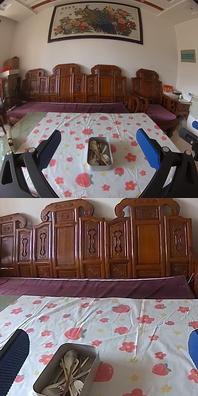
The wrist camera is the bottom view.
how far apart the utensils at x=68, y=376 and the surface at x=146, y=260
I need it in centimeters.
Around 118.8 centimeters.
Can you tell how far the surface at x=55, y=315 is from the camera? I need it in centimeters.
Around 85.8 centimeters.
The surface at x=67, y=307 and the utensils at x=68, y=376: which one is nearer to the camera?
The utensils at x=68, y=376.
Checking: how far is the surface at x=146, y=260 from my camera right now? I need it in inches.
Around 57.9 inches.
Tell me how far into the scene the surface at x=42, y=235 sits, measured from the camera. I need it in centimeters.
Around 170.2 centimeters.
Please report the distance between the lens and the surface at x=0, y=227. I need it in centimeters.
Around 182.7 centimeters.
